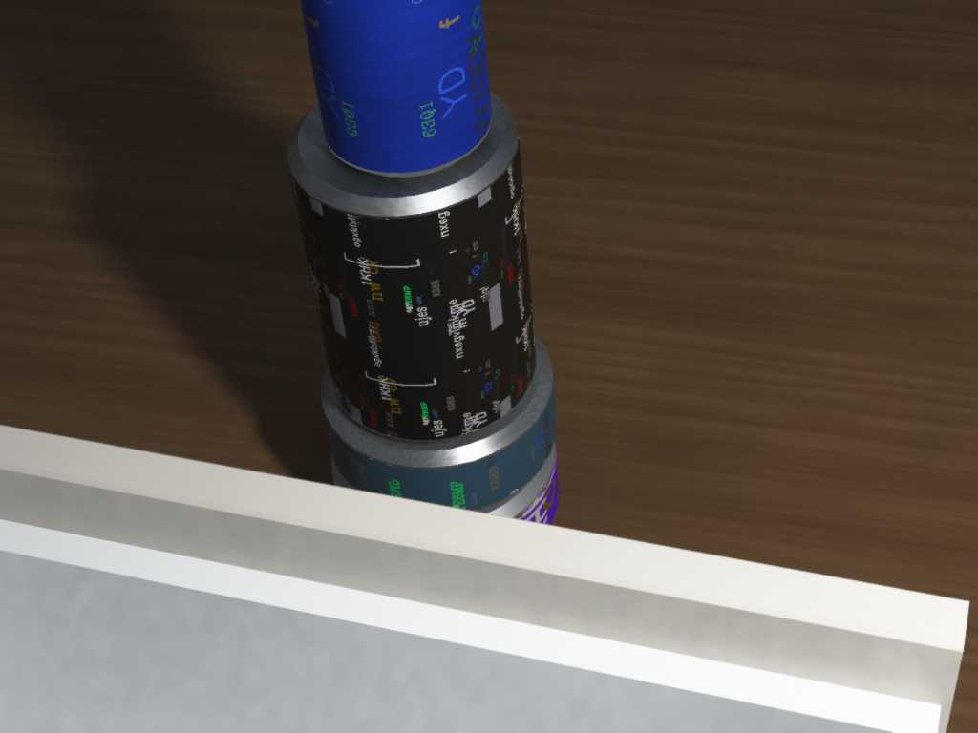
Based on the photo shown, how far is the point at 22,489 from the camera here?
373 mm

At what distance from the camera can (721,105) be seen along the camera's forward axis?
83.3 centimetres

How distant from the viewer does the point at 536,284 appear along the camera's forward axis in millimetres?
751

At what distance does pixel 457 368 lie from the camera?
56.6cm

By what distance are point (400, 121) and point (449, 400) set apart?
11.1 cm

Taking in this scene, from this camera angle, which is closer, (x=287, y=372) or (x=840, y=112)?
(x=287, y=372)

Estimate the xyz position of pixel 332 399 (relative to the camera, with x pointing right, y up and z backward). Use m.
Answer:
(-0.056, -0.012, -0.613)

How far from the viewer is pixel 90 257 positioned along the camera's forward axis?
78.7cm

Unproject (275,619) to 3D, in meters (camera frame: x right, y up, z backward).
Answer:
(-0.046, -0.054, -0.366)

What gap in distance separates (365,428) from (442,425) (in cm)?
3.3

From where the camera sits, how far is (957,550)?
63.2 centimetres

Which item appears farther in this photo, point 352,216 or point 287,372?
point 287,372

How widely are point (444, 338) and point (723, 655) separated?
0.23m

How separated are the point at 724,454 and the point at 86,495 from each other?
35.5 centimetres

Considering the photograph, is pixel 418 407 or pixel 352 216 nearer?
pixel 352 216

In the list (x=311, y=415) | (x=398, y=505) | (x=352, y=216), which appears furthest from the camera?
(x=311, y=415)

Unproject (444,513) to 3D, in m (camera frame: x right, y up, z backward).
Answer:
(-0.009, -0.030, -0.350)

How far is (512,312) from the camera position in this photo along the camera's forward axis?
56.9 centimetres

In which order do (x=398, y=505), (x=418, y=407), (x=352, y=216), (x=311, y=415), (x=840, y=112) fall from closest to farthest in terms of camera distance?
(x=398, y=505), (x=352, y=216), (x=418, y=407), (x=311, y=415), (x=840, y=112)

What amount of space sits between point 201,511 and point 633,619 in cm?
9.4

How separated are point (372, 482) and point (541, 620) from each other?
262 mm

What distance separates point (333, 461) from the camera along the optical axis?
2.109 ft

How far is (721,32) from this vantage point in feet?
2.87
